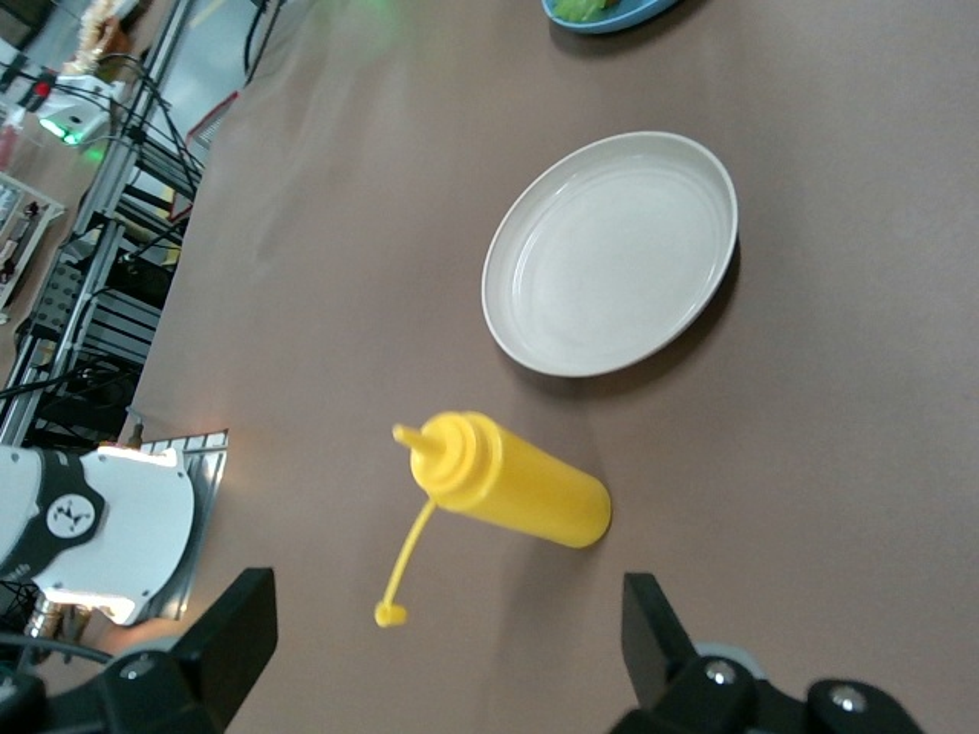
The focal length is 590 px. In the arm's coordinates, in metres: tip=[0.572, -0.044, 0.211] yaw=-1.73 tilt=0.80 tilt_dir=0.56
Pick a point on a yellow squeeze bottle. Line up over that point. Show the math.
Yellow squeeze bottle: at (481, 473)
Spot straight below the gripper: (690, 617)
Error right in the image ≈ -0.039 m
Error up in the image ≈ 0.055 m
Image right, in the arm's axes = (cos(yaw), sin(yaw)) = (cos(-1.73), sin(-1.73)) = (-0.159, -0.987)
Image up, in the arm's axes = (-sin(yaw), cos(yaw)) = (0.987, -0.159)
Move = error right × image right + error up × image up = -0.039 × (-0.159, -0.987) + 0.055 × (0.987, -0.159) = (0.060, 0.030) m
New position = tip + move = (0.572, -0.044) + (0.060, 0.030) = (0.632, -0.014) m
Distance to move = √(0.060² + 0.030²) = 0.067 m
Lined up to begin with (within 0.02 m)? 0.067 ≥ 0.02, so no
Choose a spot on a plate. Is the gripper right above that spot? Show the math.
Plate: at (609, 253)
Spot straight below the gripper: (690, 617)
Error right in the image ≈ -0.020 m
Error up in the image ≈ 0.254 m
Image right, in the arm's axes = (cos(yaw), sin(yaw)) = (cos(-1.73), sin(-1.73)) = (-0.159, -0.987)
Image up, in the arm's axes = (-sin(yaw), cos(yaw)) = (0.987, -0.159)
Move = error right × image right + error up × image up = -0.020 × (-0.159, -0.987) + 0.254 × (0.987, -0.159) = (0.254, -0.021) m
New position = tip + move = (0.572, -0.044) + (0.254, -0.021) = (0.826, -0.065) m
Distance to move = √(0.254² + (-0.021)²) = 0.255 m
Lined up (within 0.02 m)? 0.255 ≥ 0.02, so no
